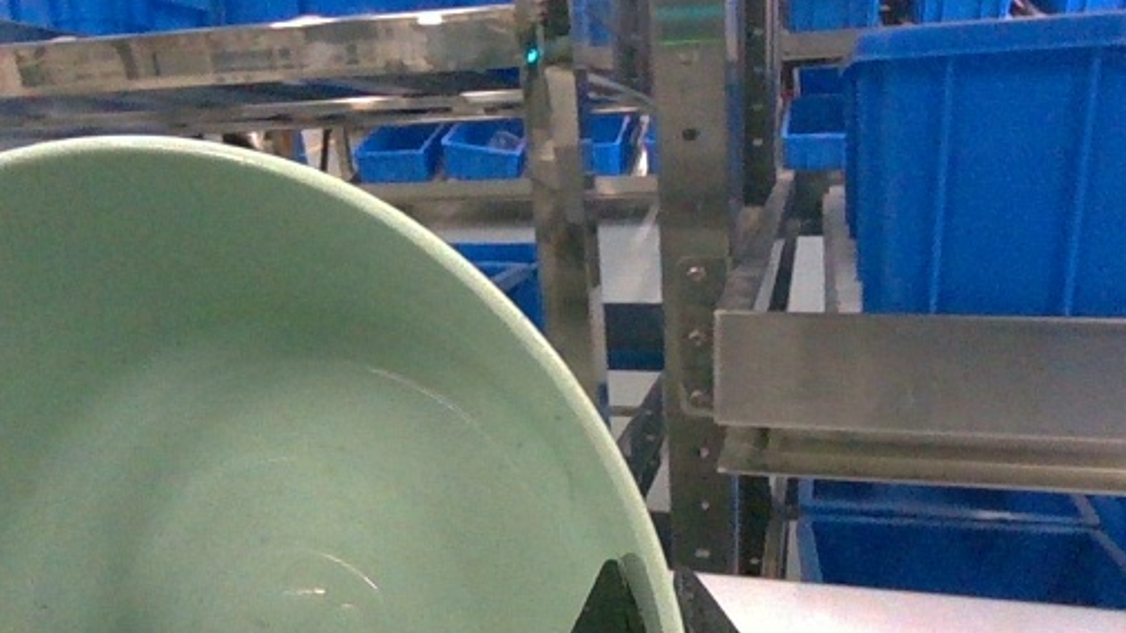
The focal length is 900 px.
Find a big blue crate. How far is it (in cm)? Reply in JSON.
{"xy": [1022, 148], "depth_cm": 46.8}
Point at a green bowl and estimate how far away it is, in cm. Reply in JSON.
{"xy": [233, 513], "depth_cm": 12.8}
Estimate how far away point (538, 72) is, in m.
0.601
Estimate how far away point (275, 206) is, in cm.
8.0
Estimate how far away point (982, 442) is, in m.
0.535
